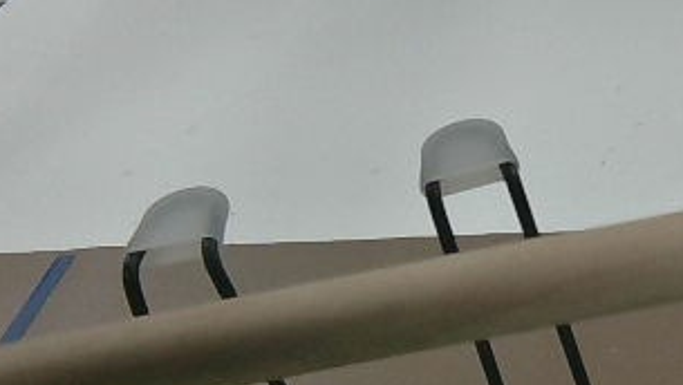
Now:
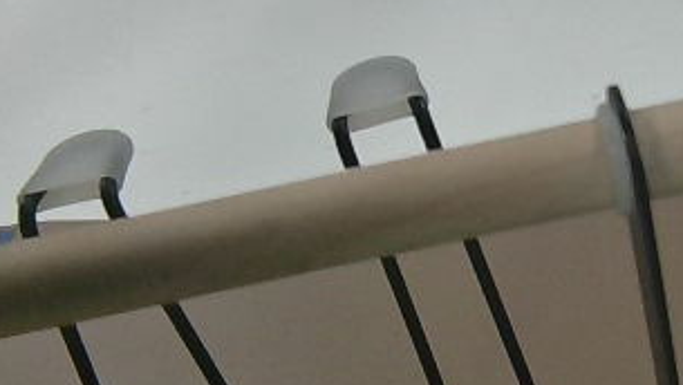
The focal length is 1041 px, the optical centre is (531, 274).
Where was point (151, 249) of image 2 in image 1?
[275, 329]
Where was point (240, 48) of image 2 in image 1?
[284, 69]
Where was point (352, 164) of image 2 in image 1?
[447, 231]
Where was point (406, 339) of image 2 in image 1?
[464, 374]
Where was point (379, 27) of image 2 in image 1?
[422, 51]
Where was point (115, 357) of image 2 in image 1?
out of view
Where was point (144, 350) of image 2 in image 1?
hidden
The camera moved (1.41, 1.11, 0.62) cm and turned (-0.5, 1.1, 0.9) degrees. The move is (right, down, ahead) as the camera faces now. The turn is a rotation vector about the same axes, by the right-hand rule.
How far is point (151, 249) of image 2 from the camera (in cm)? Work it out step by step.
Same point in image 1: (275, 329)
Lens distortion: small
Corrected for the turn = (275, 329) rotated by (0.5, -1.1, -0.9) degrees = (255, 324)
Disparity in x = 255 - 151 = 104 px
Pixels from centre = 255 - 531 = -276 px
Depth = (focal length * move right - pixels from centre * move ahead) / disparity = (1041 * 1.41 - (-276) * 0.62) / 104 = (1467.81 - (-171.12)) / 104 = 1638.93 / 104 = 15.8 cm
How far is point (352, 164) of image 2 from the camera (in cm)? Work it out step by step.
Same point in image 1: (447, 231)
Lens distortion: small
Corrected for the turn = (447, 231) rotated by (0.5, -1.1, -0.9) degrees = (426, 223)
Disparity in x = 426 - 352 = 74 px
Pixels from centre = 426 - 531 = -105 px
Depth = (focal length * move right - pixels from centre * move ahead) / disparity = (1041 * 1.41 - (-105) * 0.62) / 74 = (1467.81 - (-65.1)) / 74 = 1532.91 / 74 = 20.7 cm
